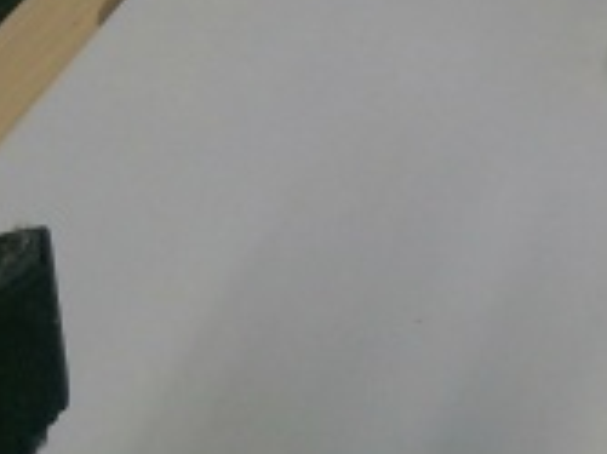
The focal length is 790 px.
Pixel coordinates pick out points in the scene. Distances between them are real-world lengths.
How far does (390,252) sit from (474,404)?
0.075 metres

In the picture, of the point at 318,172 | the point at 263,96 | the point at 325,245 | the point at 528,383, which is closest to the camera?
the point at 528,383

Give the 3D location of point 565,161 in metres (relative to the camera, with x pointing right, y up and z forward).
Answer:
(0.114, 0.029, 0.334)

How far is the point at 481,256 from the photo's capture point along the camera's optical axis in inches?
12.57

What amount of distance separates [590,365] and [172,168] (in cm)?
21.3

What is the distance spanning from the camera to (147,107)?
1.367ft

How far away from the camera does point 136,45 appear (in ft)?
1.462

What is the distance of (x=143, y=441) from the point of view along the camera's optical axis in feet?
1.026

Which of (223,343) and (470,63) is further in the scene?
(470,63)

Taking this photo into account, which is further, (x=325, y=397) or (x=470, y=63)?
(x=470, y=63)

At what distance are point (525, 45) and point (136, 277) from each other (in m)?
0.214

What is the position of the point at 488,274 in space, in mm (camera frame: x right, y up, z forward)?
(75, -19, 314)

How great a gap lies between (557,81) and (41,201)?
0.835 feet

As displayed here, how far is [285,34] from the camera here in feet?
1.387

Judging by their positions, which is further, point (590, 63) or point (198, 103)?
point (198, 103)

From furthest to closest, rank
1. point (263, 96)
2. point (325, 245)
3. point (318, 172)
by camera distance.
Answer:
1. point (263, 96)
2. point (318, 172)
3. point (325, 245)

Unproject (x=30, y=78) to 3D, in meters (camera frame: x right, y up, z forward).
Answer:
(-0.160, 0.088, 0.479)

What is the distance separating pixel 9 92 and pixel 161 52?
4.10 inches

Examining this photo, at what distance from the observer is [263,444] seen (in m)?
0.299

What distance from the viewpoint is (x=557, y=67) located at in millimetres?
364

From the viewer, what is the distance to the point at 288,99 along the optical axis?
39.5cm

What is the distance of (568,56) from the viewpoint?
36.6 cm

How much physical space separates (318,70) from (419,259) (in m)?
0.127
